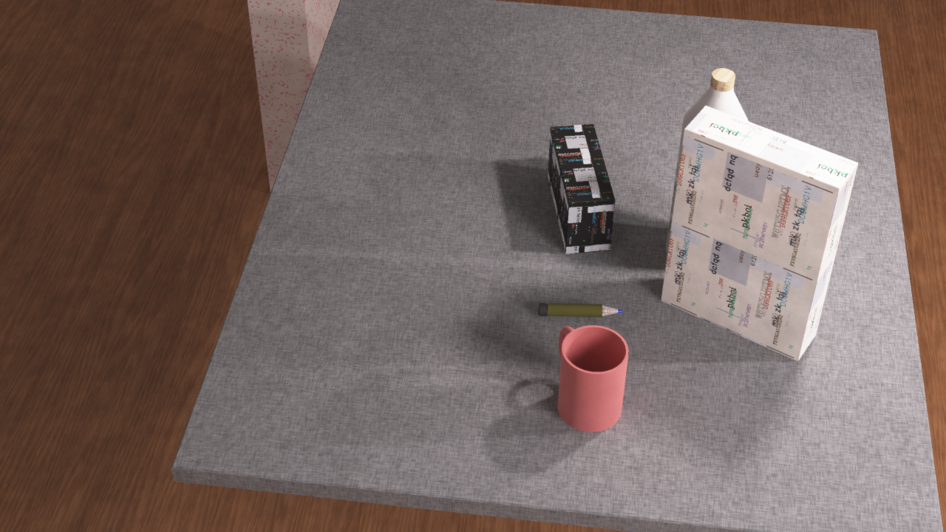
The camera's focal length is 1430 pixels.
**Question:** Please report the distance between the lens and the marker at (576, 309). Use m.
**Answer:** 1.95 metres

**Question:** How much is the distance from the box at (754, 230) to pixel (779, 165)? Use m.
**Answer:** 0.12 metres

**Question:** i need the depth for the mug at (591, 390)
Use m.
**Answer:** 1.76 metres

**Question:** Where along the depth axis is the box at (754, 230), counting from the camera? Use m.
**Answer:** 1.81 metres

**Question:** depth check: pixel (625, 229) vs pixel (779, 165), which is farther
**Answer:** pixel (625, 229)

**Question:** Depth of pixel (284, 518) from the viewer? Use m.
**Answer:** 2.62 metres

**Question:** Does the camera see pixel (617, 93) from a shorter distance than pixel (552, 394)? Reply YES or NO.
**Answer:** NO

